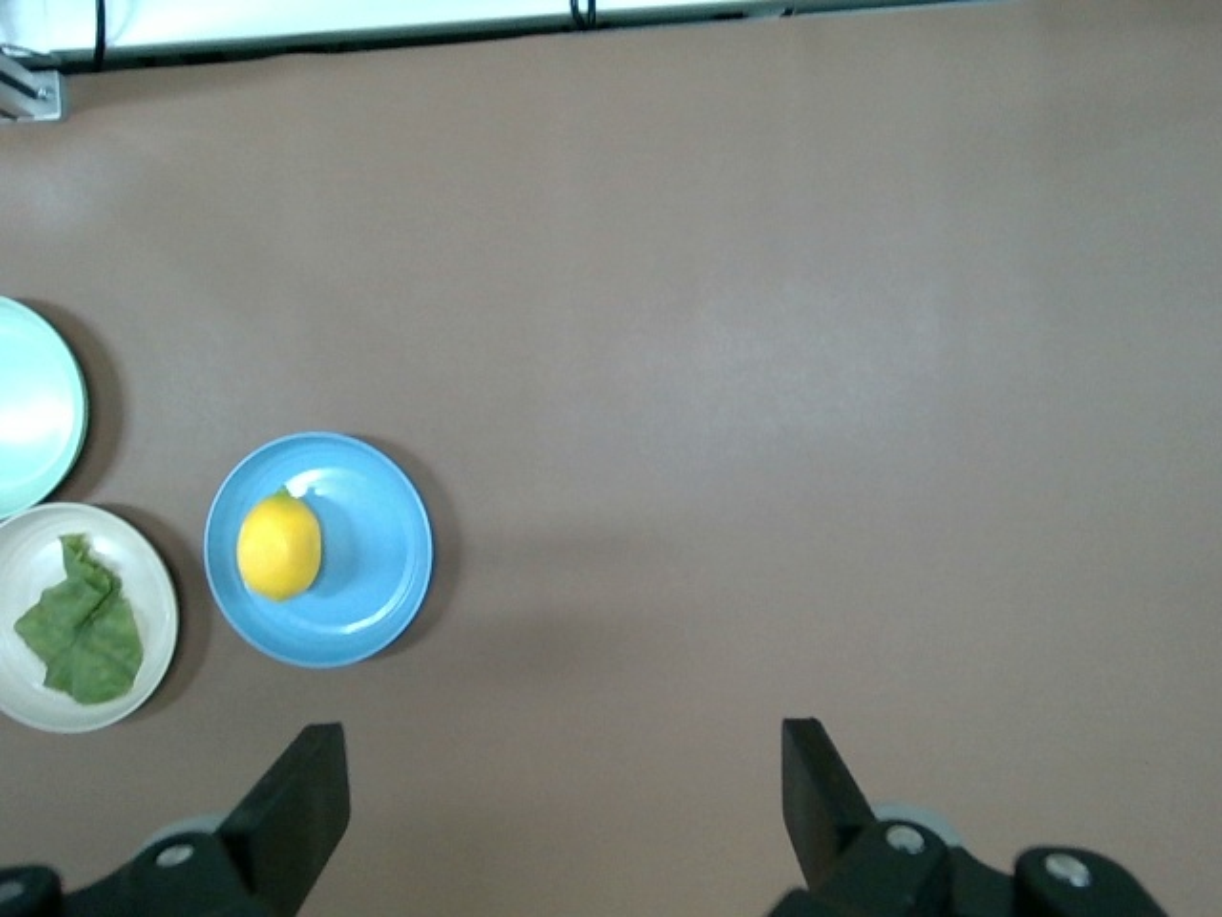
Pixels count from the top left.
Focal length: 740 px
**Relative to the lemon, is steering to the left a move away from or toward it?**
toward

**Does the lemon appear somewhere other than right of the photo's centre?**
yes

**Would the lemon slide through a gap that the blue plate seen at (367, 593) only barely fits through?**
yes

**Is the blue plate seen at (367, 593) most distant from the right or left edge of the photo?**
right

